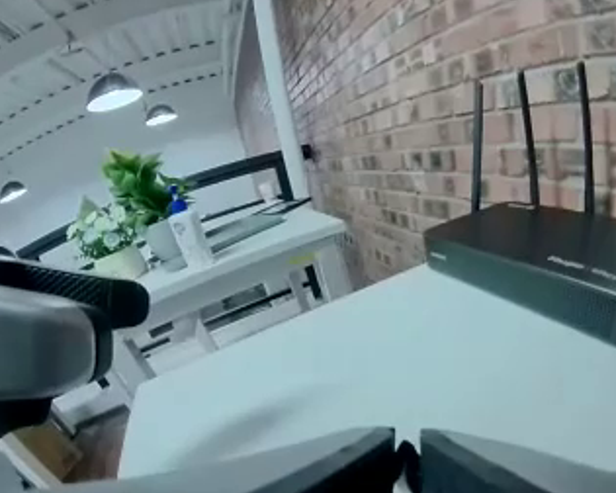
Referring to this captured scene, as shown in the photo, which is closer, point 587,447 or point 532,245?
point 587,447

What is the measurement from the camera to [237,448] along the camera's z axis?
0.582 feet

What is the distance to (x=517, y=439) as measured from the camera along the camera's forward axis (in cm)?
10.7

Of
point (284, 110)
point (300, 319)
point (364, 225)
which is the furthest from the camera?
point (284, 110)

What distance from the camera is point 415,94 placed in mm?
634

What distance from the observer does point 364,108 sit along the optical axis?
89.4 cm

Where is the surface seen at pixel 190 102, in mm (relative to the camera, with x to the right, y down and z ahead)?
(-1976, -2288, 4779)

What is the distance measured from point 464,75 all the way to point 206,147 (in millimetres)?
5182

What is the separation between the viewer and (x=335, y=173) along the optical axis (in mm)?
1337

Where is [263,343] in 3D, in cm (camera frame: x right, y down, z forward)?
(-4.6, 9.2, 28.6)

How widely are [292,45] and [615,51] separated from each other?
1499 millimetres

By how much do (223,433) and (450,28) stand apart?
27.28 inches

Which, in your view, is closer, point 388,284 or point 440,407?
point 440,407

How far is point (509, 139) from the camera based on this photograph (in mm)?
415

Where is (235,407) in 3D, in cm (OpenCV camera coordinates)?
(-6.1, 11.9, 21.5)

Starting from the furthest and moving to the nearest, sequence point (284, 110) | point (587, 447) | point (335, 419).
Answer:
point (284, 110), point (335, 419), point (587, 447)

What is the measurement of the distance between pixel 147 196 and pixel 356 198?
29.02 inches

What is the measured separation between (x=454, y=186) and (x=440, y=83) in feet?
0.743

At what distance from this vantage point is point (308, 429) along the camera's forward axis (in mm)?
173

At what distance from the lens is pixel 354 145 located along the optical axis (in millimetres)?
1047

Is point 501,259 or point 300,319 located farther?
point 300,319

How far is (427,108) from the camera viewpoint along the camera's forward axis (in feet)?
1.995

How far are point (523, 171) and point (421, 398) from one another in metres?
0.440
